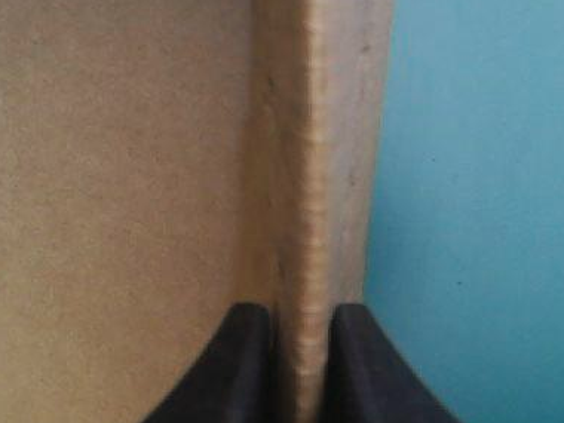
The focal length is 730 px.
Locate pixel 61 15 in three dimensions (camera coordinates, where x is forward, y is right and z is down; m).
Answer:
(0.182, -0.055, -0.049)

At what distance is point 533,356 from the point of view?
26.6cm

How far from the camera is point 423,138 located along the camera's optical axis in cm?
25.9

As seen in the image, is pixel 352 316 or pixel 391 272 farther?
pixel 391 272

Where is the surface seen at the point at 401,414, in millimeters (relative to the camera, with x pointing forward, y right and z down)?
(86, 14, 23)

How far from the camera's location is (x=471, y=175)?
0.854ft

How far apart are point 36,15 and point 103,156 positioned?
0.128 feet

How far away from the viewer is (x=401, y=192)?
262 mm

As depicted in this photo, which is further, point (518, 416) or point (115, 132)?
point (518, 416)

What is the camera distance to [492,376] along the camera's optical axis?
26.7 centimetres

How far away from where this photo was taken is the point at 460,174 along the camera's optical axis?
0.854 ft

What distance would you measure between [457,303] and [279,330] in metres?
0.17

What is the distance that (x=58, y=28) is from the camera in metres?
0.18

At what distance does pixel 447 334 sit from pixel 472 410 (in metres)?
0.03

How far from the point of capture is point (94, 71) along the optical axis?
0.18 m

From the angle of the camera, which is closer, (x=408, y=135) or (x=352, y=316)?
(x=352, y=316)

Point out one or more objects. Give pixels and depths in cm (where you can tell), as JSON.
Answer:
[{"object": "tray floor", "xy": [42, 140], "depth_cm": 19.1}, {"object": "upright wall", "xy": [322, 67]}]

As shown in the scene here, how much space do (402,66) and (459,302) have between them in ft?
0.28
